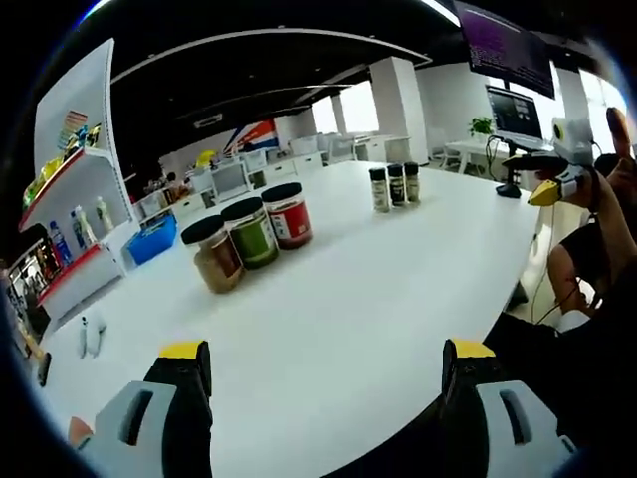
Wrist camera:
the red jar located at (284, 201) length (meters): 0.132
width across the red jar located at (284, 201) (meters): 0.071
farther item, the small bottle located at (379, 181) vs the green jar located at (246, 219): small bottle
